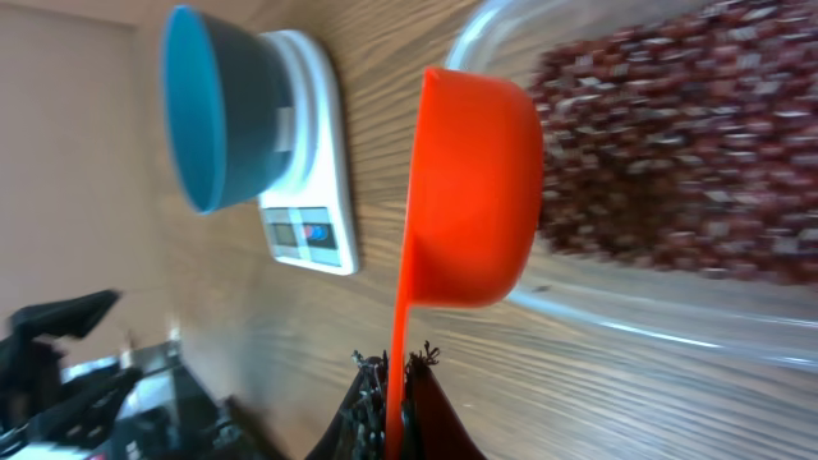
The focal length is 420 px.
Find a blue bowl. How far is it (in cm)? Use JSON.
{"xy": [225, 93], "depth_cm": 28.1}
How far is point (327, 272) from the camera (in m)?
0.413
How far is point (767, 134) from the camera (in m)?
0.131
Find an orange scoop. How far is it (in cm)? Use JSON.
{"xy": [476, 176], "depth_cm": 9.8}
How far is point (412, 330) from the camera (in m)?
0.325
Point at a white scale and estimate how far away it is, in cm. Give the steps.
Pixel: (304, 203)
Edge pixels: (285, 31), (312, 269)
Size in the image = √((312 − 285)² + (269 − 31)²) = 240 px
Physical size ≈ 21.3 cm
Distance = focal length × physical size ÷ size in the image = 420 × 21.3 ÷ 240 = 37.3 cm
